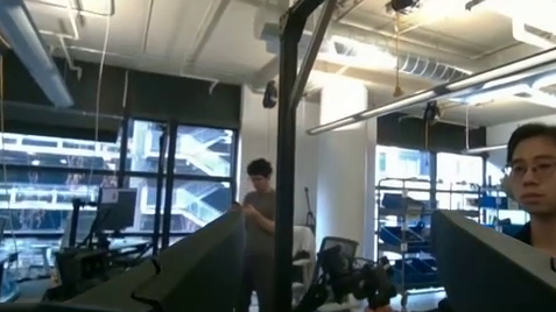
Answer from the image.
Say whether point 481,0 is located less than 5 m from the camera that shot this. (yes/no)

Yes

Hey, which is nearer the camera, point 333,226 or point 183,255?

Point 183,255

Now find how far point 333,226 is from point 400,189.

1.19 m

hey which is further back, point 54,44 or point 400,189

Point 400,189

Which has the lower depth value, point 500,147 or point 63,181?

Point 63,181

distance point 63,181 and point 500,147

5.95 m

